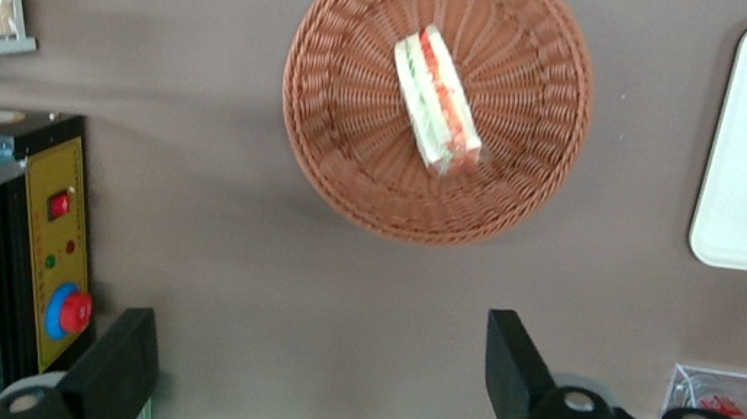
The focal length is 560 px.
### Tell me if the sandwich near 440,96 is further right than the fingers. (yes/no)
yes

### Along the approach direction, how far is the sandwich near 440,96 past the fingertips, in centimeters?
34.0 cm in the pointing direction.

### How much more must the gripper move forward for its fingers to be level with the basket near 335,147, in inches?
16.7 in ahead.

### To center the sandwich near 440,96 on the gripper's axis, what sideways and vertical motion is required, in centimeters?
Go 7.7 cm to the right and 3.3 cm up.

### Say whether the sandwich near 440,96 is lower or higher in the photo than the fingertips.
In the photo, the sandwich near 440,96 appears higher than the fingertips.

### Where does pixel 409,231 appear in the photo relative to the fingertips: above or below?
In the photo, pixel 409,231 is above the fingertips.

